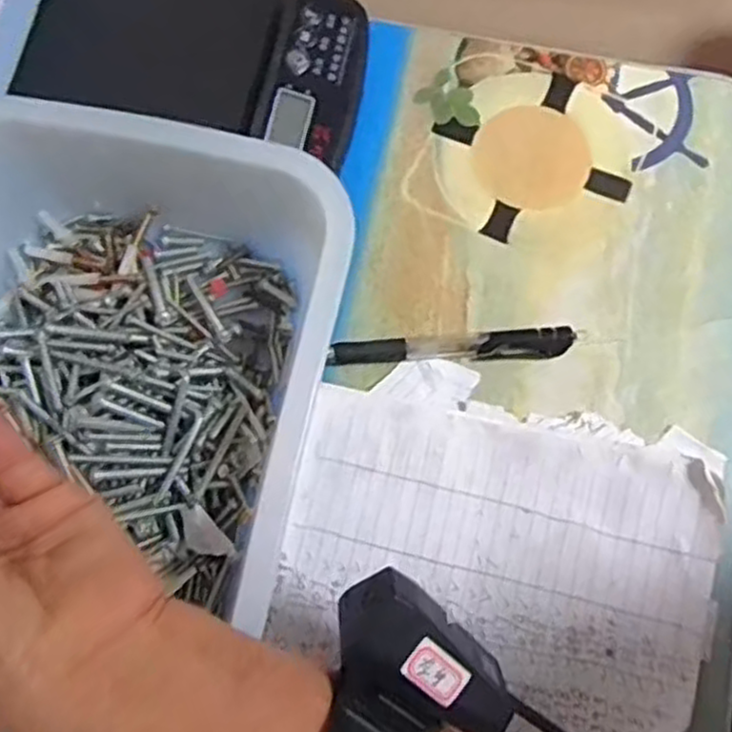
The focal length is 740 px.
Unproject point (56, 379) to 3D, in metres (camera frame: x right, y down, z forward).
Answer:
(-0.148, 0.007, 0.354)

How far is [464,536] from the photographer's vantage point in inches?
14.05

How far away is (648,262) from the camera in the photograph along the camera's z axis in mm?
395

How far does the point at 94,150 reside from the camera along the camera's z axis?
0.353 metres

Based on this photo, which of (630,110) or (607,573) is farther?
(630,110)

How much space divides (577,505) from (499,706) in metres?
0.114

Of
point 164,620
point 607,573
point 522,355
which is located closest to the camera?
point 164,620

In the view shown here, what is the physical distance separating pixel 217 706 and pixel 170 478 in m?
0.132

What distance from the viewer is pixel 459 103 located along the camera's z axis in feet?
1.377

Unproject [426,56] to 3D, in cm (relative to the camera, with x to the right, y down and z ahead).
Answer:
(3.5, -17.7, 42.4)

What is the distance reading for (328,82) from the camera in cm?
40.7

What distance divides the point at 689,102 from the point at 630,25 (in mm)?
734

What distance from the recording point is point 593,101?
0.416m

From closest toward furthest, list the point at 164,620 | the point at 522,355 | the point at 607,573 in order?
the point at 164,620
the point at 607,573
the point at 522,355

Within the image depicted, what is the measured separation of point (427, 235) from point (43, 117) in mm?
196

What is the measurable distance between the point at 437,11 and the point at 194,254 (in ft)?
2.613

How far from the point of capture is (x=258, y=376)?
14.75 inches

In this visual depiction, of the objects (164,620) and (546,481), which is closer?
(164,620)

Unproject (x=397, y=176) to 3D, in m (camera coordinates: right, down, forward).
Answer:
(0.018, -0.105, 0.410)

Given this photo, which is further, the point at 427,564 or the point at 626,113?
the point at 626,113

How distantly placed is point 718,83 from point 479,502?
0.890 ft

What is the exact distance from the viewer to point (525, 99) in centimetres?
41.9

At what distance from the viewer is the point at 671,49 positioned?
1051mm
